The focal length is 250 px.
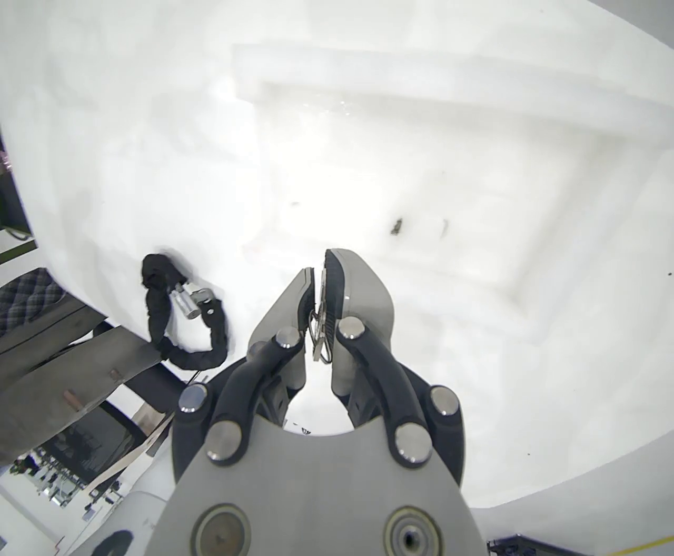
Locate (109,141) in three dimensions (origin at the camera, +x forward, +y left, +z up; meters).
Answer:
(0.283, 0.249, 0.150)

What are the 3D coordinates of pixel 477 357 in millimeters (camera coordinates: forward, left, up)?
(260, -166, -94)

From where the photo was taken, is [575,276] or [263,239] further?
[263,239]

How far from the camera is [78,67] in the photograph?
0.807 ft

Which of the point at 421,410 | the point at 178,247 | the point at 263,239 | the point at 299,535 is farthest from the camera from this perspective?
the point at 178,247

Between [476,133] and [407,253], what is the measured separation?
0.336 ft

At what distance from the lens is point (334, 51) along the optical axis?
172 millimetres

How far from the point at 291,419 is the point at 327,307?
445 millimetres

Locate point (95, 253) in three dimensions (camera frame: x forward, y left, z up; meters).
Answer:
(0.411, 0.381, 0.027)

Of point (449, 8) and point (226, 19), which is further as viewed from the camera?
point (226, 19)

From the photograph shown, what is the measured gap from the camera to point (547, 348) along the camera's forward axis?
22.7 cm

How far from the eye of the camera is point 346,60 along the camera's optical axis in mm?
172

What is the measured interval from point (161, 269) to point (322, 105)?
0.914 feet

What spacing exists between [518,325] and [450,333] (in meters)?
0.063

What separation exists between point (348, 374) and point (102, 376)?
0.935 m

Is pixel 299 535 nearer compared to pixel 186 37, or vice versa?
pixel 299 535

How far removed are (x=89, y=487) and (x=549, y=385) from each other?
161.9 cm

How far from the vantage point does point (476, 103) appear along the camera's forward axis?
0.510 ft

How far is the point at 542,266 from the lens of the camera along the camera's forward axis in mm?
185

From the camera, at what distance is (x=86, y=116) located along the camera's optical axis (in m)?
0.275

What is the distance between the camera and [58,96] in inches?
10.81

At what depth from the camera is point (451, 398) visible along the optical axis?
68 mm

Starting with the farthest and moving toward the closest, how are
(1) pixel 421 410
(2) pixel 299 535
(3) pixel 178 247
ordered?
(3) pixel 178 247 → (1) pixel 421 410 → (2) pixel 299 535
